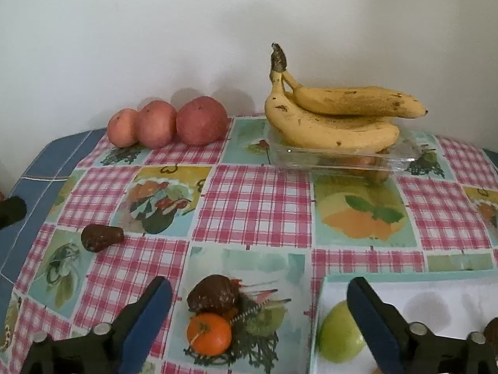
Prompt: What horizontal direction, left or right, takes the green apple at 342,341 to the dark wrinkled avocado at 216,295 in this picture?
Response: left

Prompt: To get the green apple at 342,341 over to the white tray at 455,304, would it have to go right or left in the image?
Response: right

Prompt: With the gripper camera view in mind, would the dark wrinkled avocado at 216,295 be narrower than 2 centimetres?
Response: No

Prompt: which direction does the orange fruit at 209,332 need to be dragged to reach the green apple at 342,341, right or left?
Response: right

